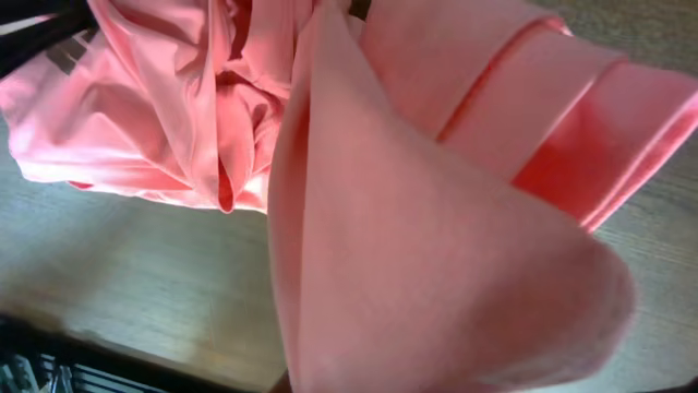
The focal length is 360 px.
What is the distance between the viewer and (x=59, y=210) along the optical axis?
1.011ft

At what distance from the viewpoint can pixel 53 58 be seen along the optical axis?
0.666 ft

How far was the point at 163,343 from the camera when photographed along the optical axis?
14.57 inches

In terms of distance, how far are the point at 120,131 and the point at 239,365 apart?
10.49 inches

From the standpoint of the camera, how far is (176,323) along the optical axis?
35.2 centimetres

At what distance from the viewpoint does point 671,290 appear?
243 millimetres

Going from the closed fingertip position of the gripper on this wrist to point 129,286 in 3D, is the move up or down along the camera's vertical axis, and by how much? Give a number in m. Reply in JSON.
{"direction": "down", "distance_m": 0.053}

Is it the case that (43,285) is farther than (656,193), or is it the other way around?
(43,285)

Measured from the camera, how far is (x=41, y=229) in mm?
324

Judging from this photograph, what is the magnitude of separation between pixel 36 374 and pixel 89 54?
0.395 m

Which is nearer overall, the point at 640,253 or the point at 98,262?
the point at 640,253

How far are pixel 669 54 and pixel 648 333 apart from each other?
20.2 cm

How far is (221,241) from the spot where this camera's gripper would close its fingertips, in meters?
0.223

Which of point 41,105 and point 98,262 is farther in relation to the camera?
point 98,262

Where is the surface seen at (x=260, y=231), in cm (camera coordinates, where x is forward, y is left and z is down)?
(28.0, 6.8, 2.9)

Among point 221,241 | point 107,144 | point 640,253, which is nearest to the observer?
point 107,144

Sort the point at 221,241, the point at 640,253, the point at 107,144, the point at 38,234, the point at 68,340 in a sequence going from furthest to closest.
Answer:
the point at 68,340, the point at 38,234, the point at 221,241, the point at 640,253, the point at 107,144

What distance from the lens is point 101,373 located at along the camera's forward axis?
1.265 feet

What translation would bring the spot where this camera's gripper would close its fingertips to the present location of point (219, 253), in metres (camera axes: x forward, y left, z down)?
(0.204, 0.107, 0.015)

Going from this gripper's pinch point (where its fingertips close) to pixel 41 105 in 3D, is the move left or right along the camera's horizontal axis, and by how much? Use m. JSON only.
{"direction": "left", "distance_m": 0.185}

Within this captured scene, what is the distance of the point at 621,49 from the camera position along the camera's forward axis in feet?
0.611

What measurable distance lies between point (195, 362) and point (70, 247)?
17.0 cm

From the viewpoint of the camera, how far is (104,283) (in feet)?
1.124

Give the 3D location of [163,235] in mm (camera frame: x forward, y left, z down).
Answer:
(301, 156, 34)

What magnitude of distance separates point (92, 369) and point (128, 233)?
198 mm

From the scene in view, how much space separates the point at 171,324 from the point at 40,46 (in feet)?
0.888

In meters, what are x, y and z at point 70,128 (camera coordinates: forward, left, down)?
(0.213, 0.167, -0.041)
